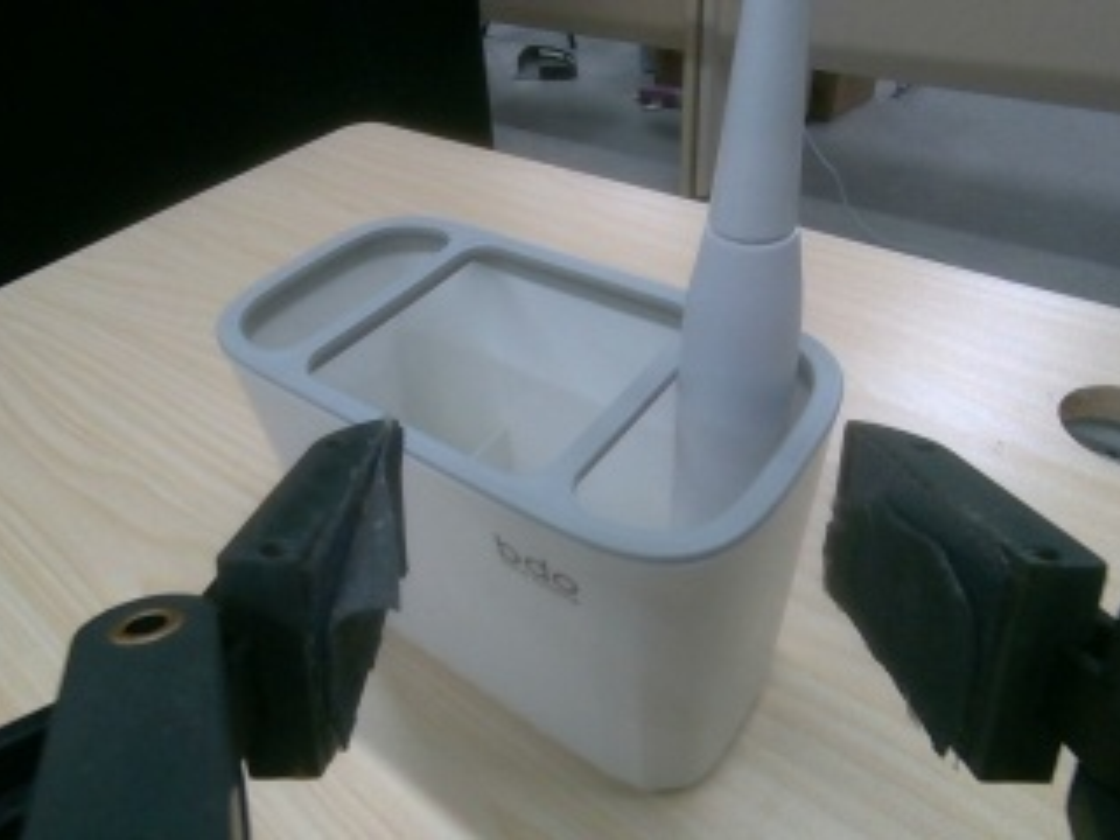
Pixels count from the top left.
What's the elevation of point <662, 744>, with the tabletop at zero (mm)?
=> 34 millimeters
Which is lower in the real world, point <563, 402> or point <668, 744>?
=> Point <668, 744>
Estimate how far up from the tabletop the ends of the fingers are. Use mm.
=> 138 millimeters
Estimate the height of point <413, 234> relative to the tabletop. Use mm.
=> 110 millimeters
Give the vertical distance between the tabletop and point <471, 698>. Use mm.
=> 0 millimeters
